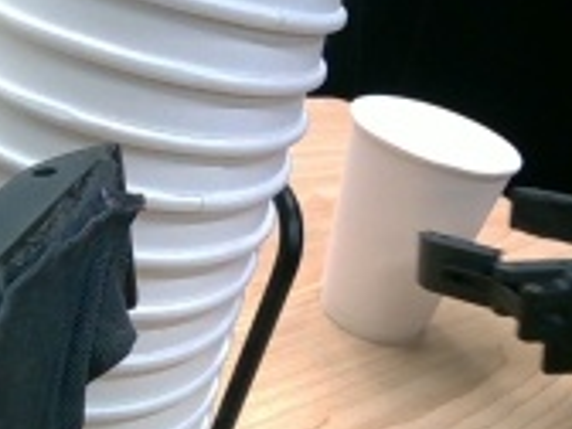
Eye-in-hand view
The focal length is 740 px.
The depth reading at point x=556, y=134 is 131 centimeters.
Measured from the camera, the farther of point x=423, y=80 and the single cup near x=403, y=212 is point x=423, y=80.
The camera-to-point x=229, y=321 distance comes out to 20 centimeters.
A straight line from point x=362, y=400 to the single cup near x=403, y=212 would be 9 centimeters long.
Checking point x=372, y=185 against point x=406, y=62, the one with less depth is point x=372, y=185.
